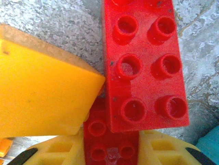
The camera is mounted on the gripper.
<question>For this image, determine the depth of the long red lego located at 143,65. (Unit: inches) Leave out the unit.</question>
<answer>2.2</answer>
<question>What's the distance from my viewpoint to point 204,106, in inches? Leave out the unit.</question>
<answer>4.1</answer>
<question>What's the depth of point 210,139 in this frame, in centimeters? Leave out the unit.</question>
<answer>9.7</answer>
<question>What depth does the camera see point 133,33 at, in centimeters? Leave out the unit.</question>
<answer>5.1</answer>
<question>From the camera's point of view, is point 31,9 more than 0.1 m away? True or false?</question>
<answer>False.</answer>
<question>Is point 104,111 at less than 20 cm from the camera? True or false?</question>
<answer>True.</answer>
